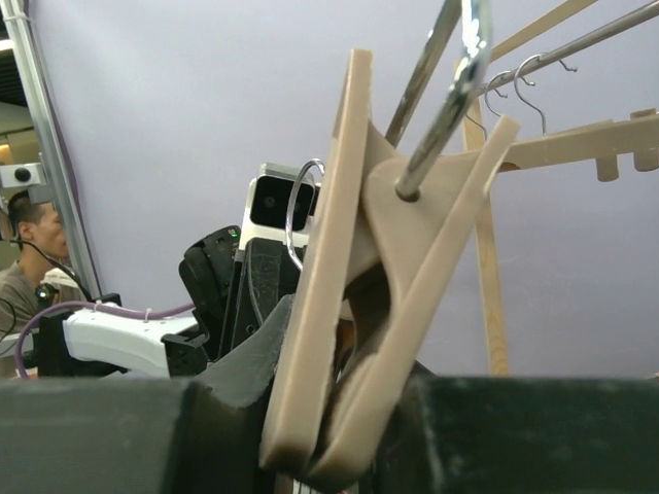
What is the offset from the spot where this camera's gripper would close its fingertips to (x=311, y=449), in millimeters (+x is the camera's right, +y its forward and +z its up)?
(1, -91, -7)

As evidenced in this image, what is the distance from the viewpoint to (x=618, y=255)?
0.741 meters

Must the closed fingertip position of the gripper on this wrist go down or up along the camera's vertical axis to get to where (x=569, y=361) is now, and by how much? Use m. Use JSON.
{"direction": "down", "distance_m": 0.183}

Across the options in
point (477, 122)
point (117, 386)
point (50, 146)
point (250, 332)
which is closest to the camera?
point (117, 386)

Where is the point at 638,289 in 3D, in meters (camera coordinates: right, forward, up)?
(0.526, 0.750, -0.073)

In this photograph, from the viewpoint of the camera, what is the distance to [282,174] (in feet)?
1.071

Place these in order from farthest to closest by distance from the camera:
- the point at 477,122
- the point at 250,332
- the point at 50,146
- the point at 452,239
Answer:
the point at 50,146, the point at 477,122, the point at 250,332, the point at 452,239

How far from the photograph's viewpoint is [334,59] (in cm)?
71.5

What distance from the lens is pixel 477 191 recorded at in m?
0.078

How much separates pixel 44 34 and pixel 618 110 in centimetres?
93.4

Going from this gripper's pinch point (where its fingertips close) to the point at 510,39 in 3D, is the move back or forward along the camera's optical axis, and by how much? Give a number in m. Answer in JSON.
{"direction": "forward", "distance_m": 0.300}

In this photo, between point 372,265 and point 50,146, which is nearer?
point 372,265

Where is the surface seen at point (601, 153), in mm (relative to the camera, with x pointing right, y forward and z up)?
(246, 401, 84)

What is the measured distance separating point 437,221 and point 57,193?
2.753 feet

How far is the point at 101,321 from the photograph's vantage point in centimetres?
49.2

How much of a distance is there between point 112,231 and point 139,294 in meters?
0.122

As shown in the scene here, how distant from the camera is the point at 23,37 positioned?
0.722 m

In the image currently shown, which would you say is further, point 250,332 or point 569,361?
point 569,361

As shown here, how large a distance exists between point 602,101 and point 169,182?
71.2 centimetres

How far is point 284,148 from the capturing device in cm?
74.3

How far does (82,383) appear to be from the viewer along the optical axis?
0.034 meters

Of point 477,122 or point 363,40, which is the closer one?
point 477,122

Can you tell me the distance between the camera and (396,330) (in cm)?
6.4

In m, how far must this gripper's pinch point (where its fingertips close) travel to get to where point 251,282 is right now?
0.140

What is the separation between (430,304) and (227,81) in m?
0.744

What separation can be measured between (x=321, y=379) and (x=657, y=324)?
2.973 feet

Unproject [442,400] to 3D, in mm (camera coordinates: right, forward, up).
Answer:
(8, 33, -12)
